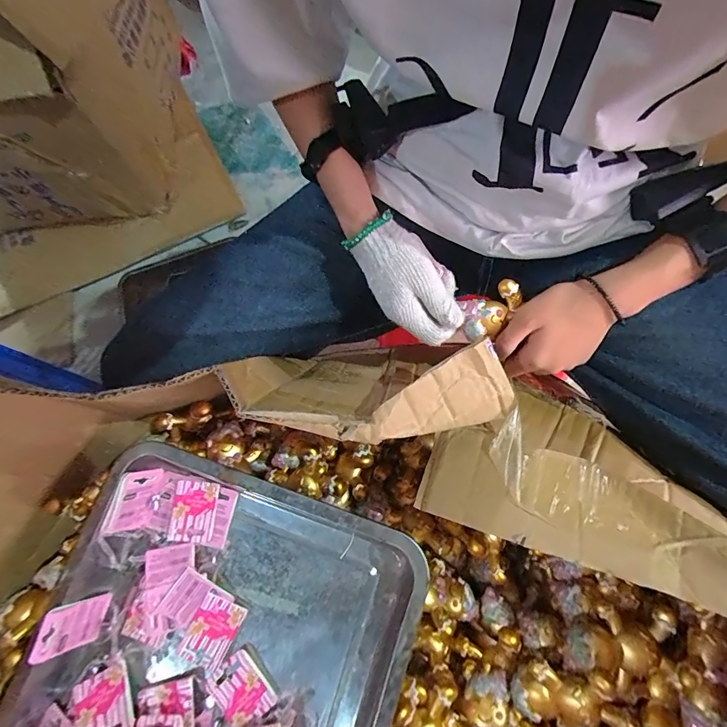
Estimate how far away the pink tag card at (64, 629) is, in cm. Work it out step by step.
Endpoints: (27, 663), (111, 594)
Actual size ~ 10.7 cm
Apparent size = sqrt((111 - 27)**2 + (663 - 594)**2) = 109 px
Focal length ~ 400 px
Distance from the camera = focal length * actual size / apparent size = 400 * 10.7 / 109 = 39.3 cm
